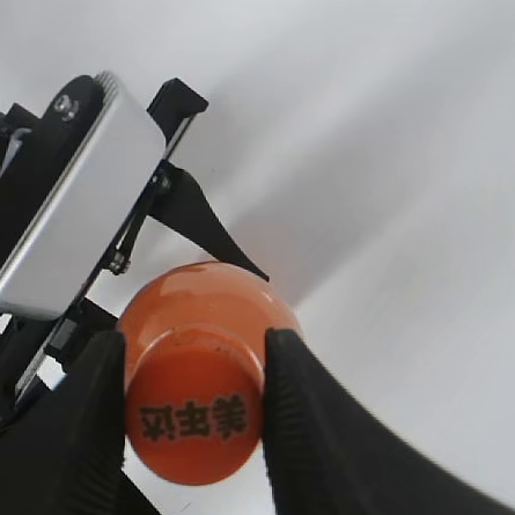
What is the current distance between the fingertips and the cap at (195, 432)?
0.5 in.
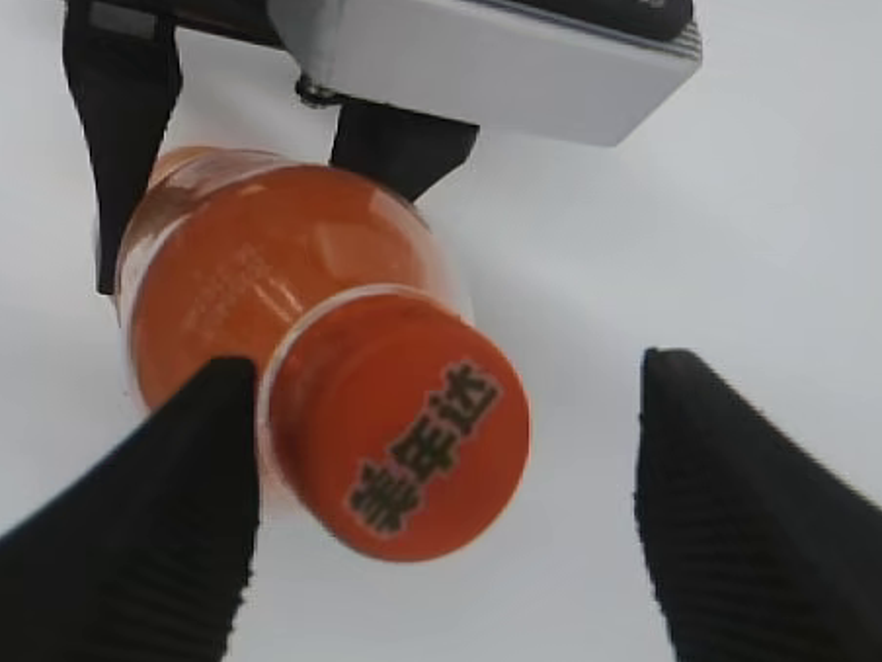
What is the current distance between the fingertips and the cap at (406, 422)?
0.5 in.
